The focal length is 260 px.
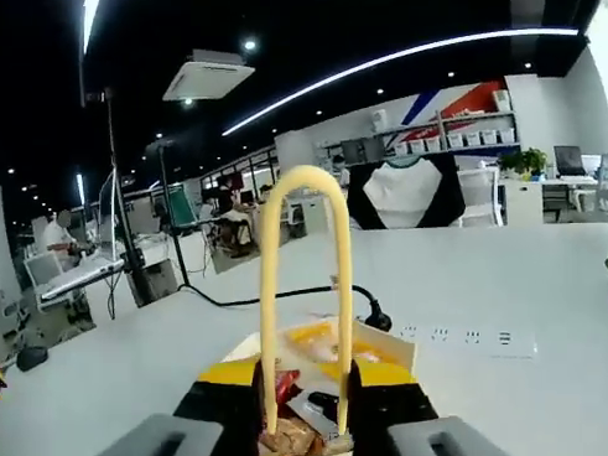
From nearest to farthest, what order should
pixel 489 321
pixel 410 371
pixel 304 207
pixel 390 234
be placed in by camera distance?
pixel 410 371
pixel 489 321
pixel 390 234
pixel 304 207

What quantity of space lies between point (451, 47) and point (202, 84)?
11.932ft

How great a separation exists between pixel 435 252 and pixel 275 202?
593 millimetres

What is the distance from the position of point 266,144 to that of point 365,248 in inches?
220.90

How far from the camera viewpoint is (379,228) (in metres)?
0.963

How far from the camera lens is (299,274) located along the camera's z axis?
24.11 inches

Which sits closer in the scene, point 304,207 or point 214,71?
point 214,71

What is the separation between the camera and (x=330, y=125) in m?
5.365

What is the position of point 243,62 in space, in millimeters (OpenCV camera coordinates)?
(-736, -2026, 2661)

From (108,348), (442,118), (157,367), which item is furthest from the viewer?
(442,118)

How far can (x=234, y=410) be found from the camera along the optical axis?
0.059 meters

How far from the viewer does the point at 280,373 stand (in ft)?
0.792

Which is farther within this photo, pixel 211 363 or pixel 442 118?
pixel 442 118

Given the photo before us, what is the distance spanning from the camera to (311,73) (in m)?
3.657

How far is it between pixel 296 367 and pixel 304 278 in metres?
0.320

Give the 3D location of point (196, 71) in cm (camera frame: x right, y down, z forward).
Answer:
(-120.9, -178.7, 238.2)

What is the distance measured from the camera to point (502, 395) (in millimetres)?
143

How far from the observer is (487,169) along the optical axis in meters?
1.680

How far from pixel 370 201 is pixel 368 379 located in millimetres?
978

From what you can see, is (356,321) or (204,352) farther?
(204,352)

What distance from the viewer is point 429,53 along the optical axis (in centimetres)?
311.4

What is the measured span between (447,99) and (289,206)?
3546 millimetres

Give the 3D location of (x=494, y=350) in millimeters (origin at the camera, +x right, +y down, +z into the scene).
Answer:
(208, 129, 204)
